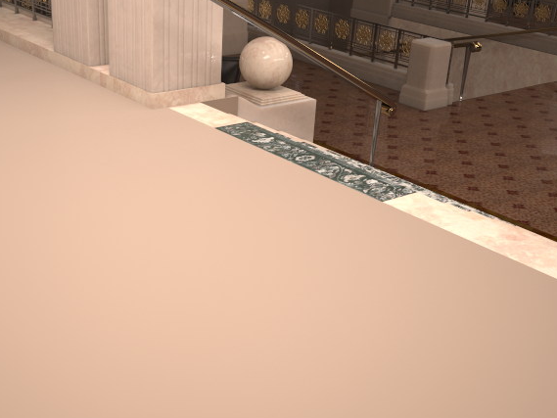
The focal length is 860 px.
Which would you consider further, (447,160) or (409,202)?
(447,160)

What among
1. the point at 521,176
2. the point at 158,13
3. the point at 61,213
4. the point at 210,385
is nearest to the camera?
the point at 210,385

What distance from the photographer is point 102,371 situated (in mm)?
3516

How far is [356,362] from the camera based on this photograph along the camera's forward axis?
3.71 meters

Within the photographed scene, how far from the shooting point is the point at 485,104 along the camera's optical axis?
38.4ft

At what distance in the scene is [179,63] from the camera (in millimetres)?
7197

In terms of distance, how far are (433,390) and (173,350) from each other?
3.66 ft

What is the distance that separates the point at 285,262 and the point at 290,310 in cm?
53

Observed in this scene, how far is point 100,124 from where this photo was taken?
21.9 ft

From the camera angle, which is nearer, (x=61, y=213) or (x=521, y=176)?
(x=61, y=213)

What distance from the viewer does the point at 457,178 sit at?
29.3 feet

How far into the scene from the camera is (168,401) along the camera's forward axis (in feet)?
11.0

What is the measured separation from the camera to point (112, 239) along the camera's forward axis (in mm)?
4737

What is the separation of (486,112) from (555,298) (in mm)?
7258

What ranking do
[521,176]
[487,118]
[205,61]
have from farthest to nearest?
[487,118], [521,176], [205,61]

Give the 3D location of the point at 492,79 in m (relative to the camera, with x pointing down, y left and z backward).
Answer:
(-2.30, -3.85, -15.99)

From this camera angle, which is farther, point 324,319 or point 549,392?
point 324,319

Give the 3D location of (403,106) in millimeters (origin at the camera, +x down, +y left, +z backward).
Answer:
(-1314, -1613, -11406)

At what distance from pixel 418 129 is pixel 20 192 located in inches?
242

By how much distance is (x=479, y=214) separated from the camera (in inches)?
241

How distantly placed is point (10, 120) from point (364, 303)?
3647 mm

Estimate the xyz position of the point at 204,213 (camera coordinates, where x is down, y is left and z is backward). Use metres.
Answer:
(0.03, 0.44, -5.15)

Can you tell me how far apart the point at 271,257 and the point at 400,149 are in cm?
535
